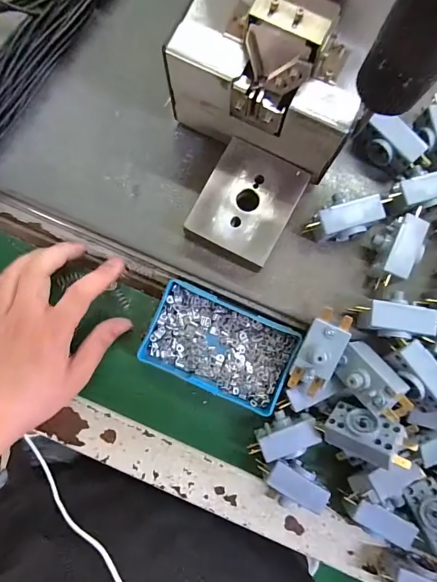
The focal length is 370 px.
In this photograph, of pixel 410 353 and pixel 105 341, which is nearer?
pixel 410 353

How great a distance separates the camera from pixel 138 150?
0.307 m

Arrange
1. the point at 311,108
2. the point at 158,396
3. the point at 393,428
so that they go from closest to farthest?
the point at 311,108
the point at 393,428
the point at 158,396

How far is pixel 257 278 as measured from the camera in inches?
11.61

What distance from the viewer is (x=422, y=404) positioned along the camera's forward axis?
10.43 inches

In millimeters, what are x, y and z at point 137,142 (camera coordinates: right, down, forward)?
(-67, -122, 307)

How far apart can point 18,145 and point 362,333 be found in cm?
31.1

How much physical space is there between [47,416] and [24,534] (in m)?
0.084

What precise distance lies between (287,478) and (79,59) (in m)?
0.377

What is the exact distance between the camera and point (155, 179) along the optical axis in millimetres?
304

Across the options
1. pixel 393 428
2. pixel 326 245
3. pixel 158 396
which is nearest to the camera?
pixel 393 428

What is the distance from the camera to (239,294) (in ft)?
0.984

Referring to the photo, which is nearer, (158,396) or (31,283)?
(31,283)

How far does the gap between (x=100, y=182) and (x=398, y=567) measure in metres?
0.373

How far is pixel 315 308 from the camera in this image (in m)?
0.285

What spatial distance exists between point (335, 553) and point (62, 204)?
35.8cm

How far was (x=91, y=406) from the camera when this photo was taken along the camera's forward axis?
12.21 inches

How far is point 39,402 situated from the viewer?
27.6 cm

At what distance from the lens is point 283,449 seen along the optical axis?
11.29 inches

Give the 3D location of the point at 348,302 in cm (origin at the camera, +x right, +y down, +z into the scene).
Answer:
(10.0, 0.9, 28.7)

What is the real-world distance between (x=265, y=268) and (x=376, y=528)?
0.212 meters

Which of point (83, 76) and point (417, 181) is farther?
point (83, 76)

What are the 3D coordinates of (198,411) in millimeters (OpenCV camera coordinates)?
(-17, 106, 327)
